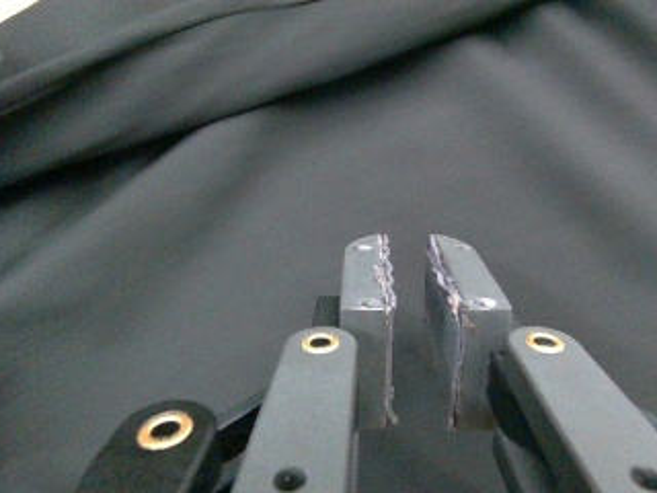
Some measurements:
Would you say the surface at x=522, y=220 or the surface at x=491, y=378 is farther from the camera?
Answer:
the surface at x=522, y=220
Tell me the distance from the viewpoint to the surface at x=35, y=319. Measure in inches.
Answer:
roughly 6.9 in
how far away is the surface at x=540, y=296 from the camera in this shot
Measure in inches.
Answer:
roughly 5.9 in
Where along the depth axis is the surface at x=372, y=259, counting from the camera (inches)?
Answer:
roughly 3.6 in
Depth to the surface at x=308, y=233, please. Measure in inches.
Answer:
roughly 7.2 in
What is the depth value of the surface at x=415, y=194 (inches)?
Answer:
roughly 7.1 in
